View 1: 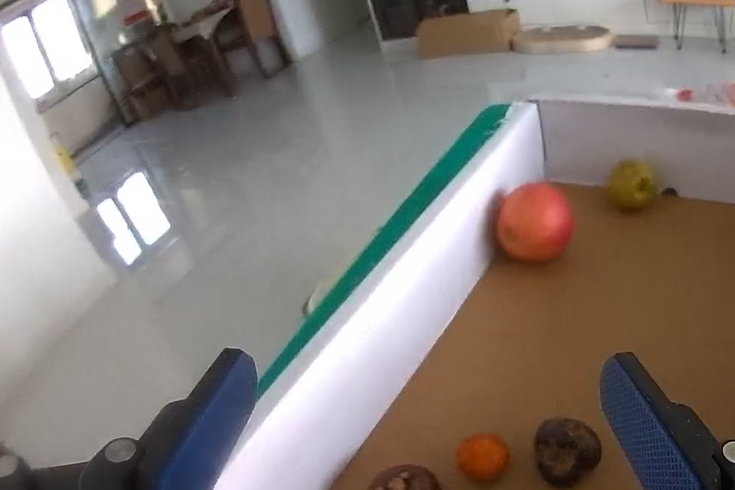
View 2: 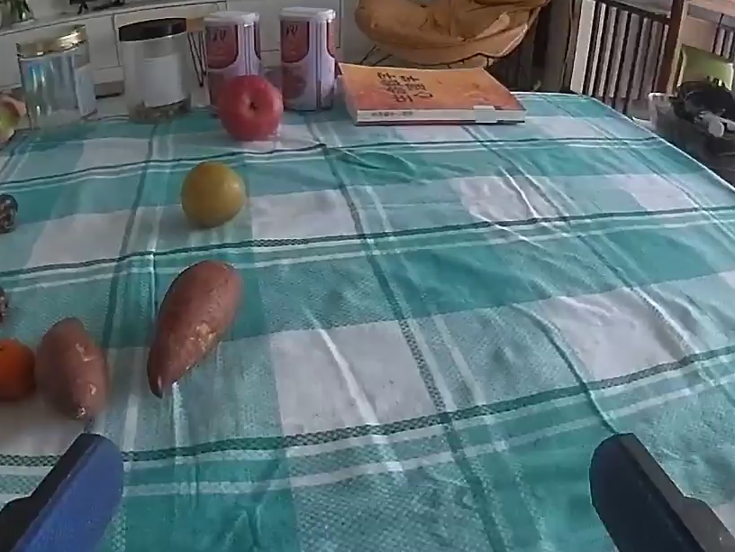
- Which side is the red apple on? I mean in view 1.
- Right.
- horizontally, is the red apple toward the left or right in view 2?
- Left.
